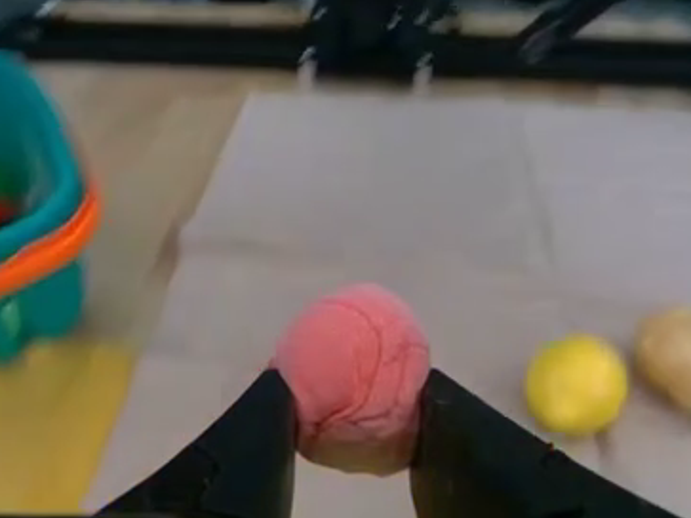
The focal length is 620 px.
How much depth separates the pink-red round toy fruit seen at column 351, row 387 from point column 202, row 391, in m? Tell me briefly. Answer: by 0.207 m
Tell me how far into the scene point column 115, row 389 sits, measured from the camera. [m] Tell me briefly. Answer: Its depth is about 0.297 m.
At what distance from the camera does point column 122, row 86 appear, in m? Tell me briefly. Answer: Around 0.564 m.
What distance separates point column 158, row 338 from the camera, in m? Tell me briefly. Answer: Around 0.326 m.
